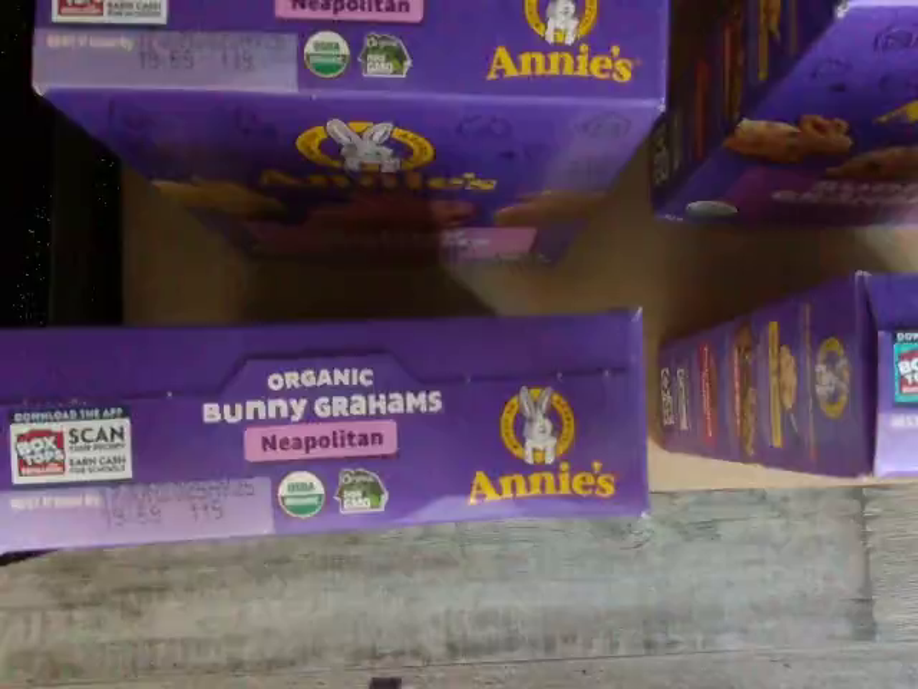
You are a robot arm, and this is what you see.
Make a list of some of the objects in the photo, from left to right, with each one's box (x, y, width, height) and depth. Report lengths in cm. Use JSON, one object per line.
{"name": "purple cracker box", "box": [0, 311, 648, 242], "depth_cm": 17.9}
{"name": "purple cracker box", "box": [33, 0, 635, 260], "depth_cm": 20.4}
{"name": "brown cardboard box", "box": [123, 156, 795, 335], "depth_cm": 38.8}
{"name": "purple cracker box", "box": [651, 0, 267, 225], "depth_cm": 25.5}
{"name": "purple cracker box", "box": [660, 273, 258, 204], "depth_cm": 20.6}

